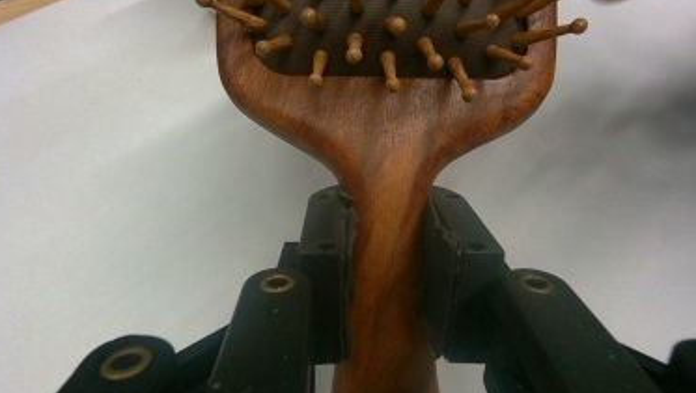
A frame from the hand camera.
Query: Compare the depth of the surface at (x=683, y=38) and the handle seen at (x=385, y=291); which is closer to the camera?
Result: The handle seen at (x=385, y=291), by the look of it.
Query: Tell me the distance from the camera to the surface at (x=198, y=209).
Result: About 20.0 cm.
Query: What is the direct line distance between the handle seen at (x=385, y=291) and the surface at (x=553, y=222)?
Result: approx 13.5 cm
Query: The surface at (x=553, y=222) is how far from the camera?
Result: About 18.8 cm.
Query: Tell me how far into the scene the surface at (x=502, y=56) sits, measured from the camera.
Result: About 8.1 cm from the camera.
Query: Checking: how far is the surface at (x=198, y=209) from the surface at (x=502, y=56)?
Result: Looks like 16.2 cm.
